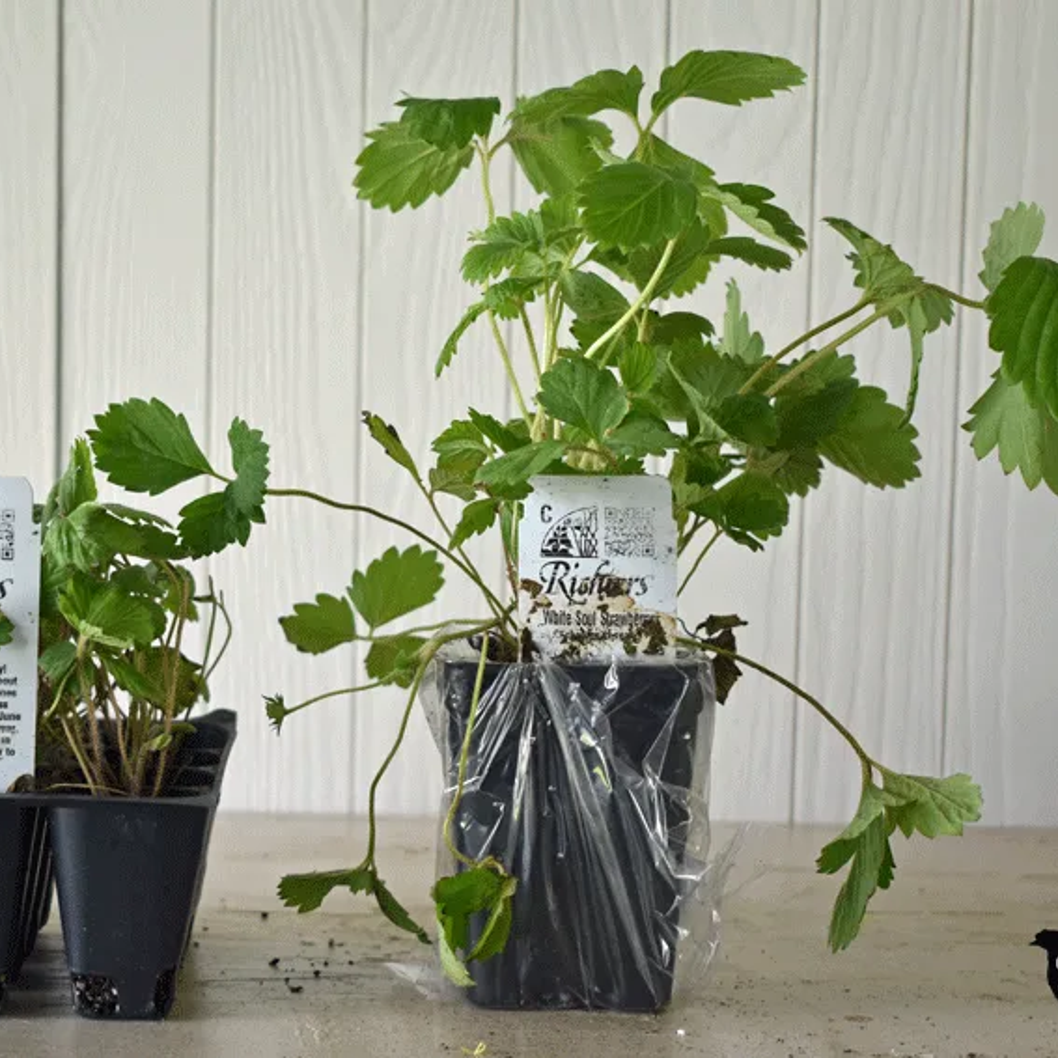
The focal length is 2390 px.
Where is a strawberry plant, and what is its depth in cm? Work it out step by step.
Position in the image: (685, 403)
Edge pixels: (267, 702), (1036, 209)
Size in pixels = √((1036 - 267)² + (702 - 209)²) = 913 px
Actual size ≈ 23.3 cm
Depth = focal length · actual size / size in pixels = 2390 · 23.3 / 913 = 61.0 cm
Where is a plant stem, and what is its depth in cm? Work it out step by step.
Position in the image: (407, 529)
Edge pixels: (269, 489), (504, 607)
Size in pixels = √((504 - 269)² + (607 - 489)²) = 263 px
Actual size ≈ 6.8 cm
Depth = focal length · actual size / size in pixels = 2390 · 6.8 / 263 = 61.8 cm
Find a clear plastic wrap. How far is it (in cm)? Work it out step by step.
Position in the image: (584, 821)
Edge pixels: (547, 661), (626, 1008)
Size in pixels = √((626 - 547)² + (1008 - 661)²) = 356 px
Actual size ≈ 9.1 cm
Depth = focal length · actual size / size in pixels = 2390 · 9.1 / 356 = 61.1 cm
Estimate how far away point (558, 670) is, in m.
0.606
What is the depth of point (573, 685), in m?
0.605
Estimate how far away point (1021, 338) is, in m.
0.542
